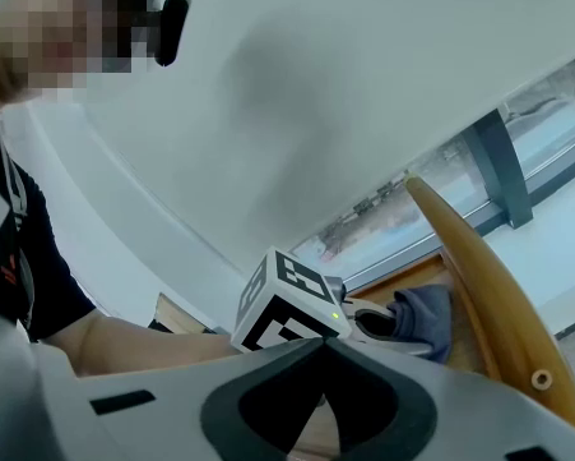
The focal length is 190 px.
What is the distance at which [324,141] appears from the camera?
1.351 feet

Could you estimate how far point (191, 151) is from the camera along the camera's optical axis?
566 mm

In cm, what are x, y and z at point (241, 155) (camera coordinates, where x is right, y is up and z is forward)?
(-12.6, 20.0, 51.0)

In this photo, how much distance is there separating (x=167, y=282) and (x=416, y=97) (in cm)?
86.2

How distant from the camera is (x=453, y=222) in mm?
114

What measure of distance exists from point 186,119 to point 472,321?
756 millimetres

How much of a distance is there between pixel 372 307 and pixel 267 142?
1.425 feet

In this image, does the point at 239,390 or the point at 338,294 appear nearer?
the point at 239,390

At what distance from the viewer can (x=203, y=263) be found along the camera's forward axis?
74.0cm

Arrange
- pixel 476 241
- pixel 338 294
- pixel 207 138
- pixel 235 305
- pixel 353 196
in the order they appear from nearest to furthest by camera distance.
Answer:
pixel 476 241 < pixel 338 294 < pixel 353 196 < pixel 207 138 < pixel 235 305

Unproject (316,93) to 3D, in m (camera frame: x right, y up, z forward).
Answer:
(0.051, 0.292, 0.366)

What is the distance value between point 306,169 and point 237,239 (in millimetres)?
359

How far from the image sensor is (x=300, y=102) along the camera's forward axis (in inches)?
15.33

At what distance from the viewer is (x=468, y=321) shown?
0.14 metres

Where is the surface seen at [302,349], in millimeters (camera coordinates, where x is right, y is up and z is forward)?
(6, -59, 86)

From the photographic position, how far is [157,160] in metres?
0.64

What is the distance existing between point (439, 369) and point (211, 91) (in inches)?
25.00

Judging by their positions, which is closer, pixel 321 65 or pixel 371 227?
pixel 321 65

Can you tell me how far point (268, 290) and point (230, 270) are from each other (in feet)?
2.36

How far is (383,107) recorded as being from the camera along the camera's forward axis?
0.33 metres

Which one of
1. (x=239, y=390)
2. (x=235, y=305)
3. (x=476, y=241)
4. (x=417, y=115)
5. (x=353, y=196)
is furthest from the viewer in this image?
(x=235, y=305)

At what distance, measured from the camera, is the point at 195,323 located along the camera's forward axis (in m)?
0.69

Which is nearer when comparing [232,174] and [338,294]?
[338,294]
